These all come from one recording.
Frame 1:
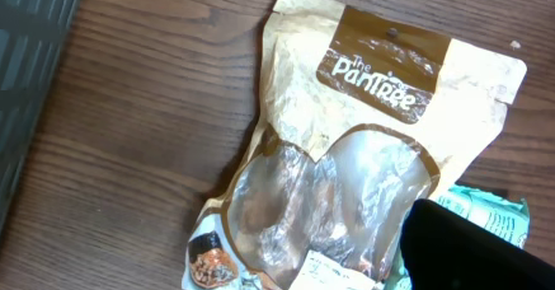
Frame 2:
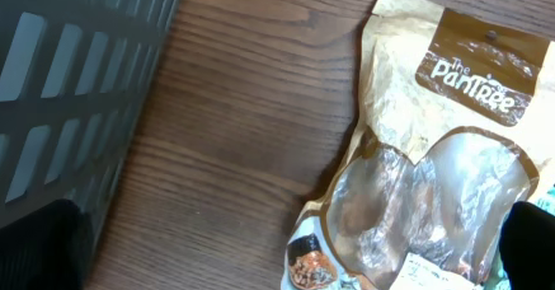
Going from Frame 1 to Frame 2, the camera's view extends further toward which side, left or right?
left
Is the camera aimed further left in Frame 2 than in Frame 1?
yes
